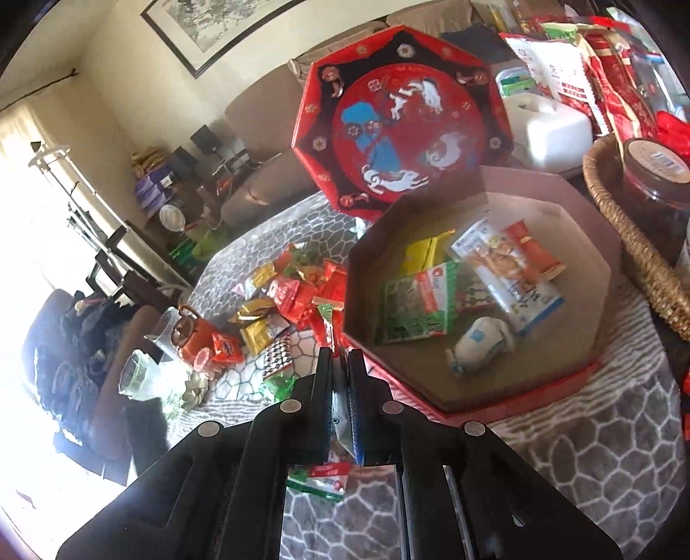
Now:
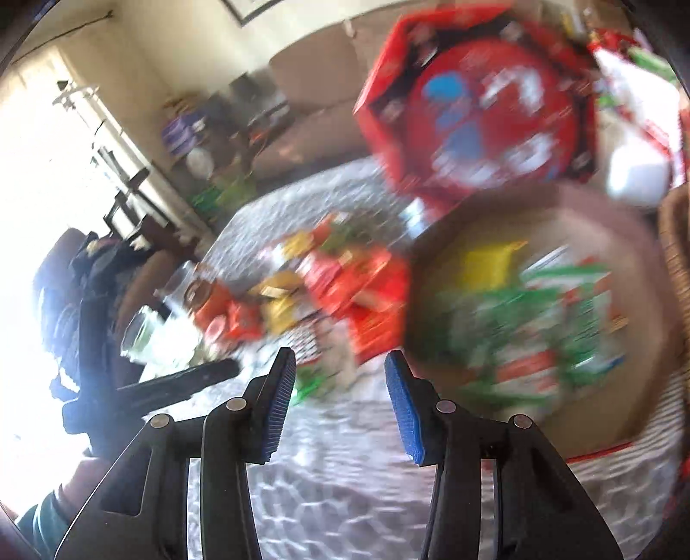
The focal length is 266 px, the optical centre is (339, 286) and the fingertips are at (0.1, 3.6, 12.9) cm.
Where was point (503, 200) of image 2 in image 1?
[429, 195]
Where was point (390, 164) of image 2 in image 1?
[326, 188]
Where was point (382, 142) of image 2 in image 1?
[317, 171]
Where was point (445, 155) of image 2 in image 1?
[370, 171]
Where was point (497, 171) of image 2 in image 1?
[419, 172]
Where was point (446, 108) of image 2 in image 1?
[362, 130]
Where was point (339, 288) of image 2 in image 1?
[301, 301]
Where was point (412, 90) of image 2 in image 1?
[333, 121]
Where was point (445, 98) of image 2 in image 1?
[360, 122]
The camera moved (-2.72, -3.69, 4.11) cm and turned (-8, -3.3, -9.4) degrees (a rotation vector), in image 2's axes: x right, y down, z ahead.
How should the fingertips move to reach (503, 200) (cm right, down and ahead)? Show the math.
Same point in image 1: (429, 195)
Lens distortion: too large to triangulate
Estimated depth ≈ 24.1 cm
Right of the camera ≈ 18.0 cm
Down from the camera ≈ -9.4 cm
From the fingertips = (right, down, depth) - fingertips = (18.0, -9.4, 24.1) - (0.1, 3.6, 12.9) = (17.9, -13.0, 11.2) cm
Would the fingertips close on that exact spot? no
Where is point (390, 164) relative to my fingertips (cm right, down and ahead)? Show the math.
Same point in image 1: (326, 188)
Lens distortion: too large to triangulate
Estimated depth ≈ 25.8 cm
Right of the camera ≈ 5.4 cm
Down from the camera ≈ -12.9 cm
From the fingertips = (right, down, depth) - fingertips = (5.4, -12.9, 25.8) - (0.1, 3.6, 12.9) = (5.3, -16.5, 12.9) cm
Would the fingertips close on that exact spot? no
